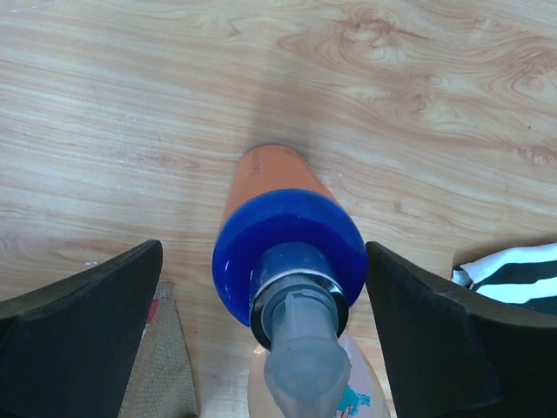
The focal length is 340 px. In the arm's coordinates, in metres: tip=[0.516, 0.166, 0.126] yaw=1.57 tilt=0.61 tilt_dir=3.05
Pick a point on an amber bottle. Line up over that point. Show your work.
Amber bottle: at (270, 174)
Spot straight below the gripper: (261, 251)
Error right in the picture ≈ 0.004 m
Error up in the picture ≈ 0.033 m
Picture right, in the arm's axes = (cos(yaw), sin(yaw)) = (cos(1.57), sin(1.57)) = (0.001, 1.000)
Picture up, in the arm's axes = (-sin(yaw), cos(yaw)) = (-1.000, 0.001)
Move = error right × picture right + error up × picture up = 0.004 × (0.001, 1.000) + 0.033 × (-1.000, 0.001) = (-0.033, 0.004) m
Goal = tip + move = (0.516, 0.166) + (-0.033, 0.004) = (0.483, 0.170) m
Distance to move = √((-0.033)² + 0.004²) = 0.033 m
Lined up to begin with (within 0.02 m)? 0.033 ≥ 0.02, so no
